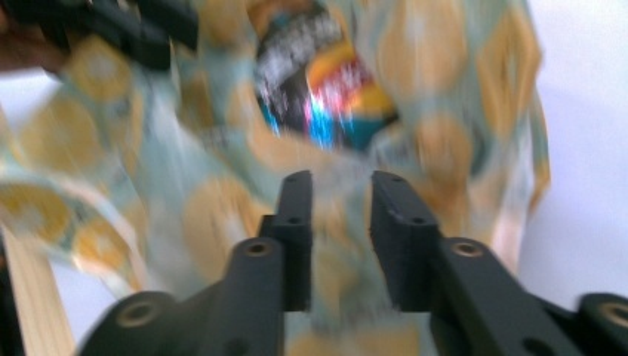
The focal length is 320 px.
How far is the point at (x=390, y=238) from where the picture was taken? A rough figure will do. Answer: About 8 cm
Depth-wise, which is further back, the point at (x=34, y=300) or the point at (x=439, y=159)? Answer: The point at (x=34, y=300)
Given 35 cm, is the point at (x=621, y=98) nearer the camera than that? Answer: Yes
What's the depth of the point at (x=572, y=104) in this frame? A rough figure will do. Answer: About 22 cm
